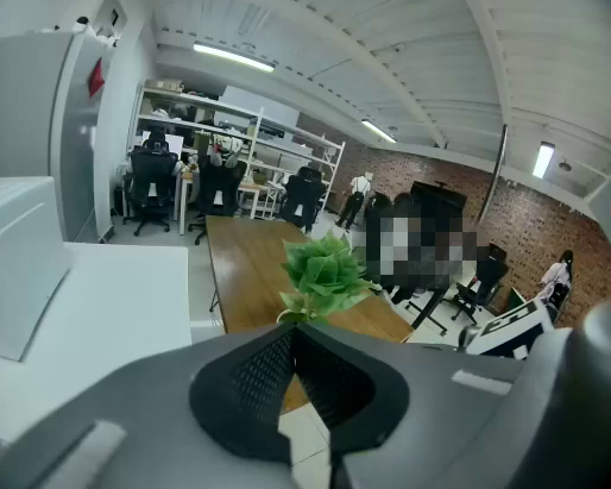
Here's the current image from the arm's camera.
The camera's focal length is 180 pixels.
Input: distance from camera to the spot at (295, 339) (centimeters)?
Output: 10.1 cm
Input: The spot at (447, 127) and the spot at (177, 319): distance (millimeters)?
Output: 4814 mm
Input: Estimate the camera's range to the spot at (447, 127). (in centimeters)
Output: 277.3 cm
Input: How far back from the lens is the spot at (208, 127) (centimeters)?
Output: 231.7 cm
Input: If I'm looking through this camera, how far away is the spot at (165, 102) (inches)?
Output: 77.2 in
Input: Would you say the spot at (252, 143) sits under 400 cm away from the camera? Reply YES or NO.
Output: YES
